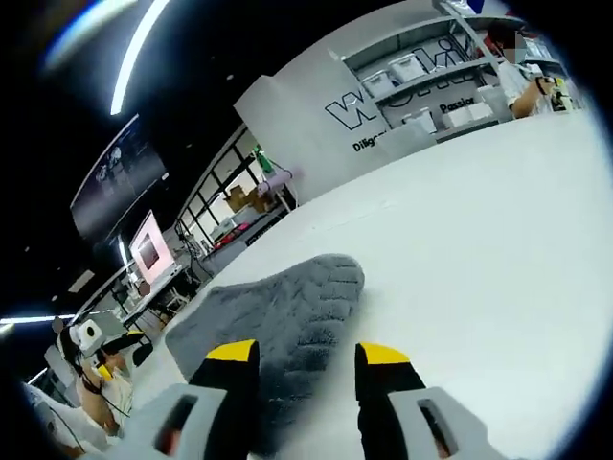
Operator: Camera-to-spot at pixel (407,332) range? Measure in mm.
Robot: Close to 126 mm.
Operator: Range to the spot at pixel (425,303)? Measure in mm.
Robot: Roughly 137 mm from the viewpoint.
Operator: Farther one, the spot at pixel (344,414) or the spot at pixel (320,263)?
Robot: The farther one is the spot at pixel (320,263).
Operator: How far does the camera sit from the spot at pixel (380,199)? Measure in mm.
Robot: It's roughly 431 mm from the lens.
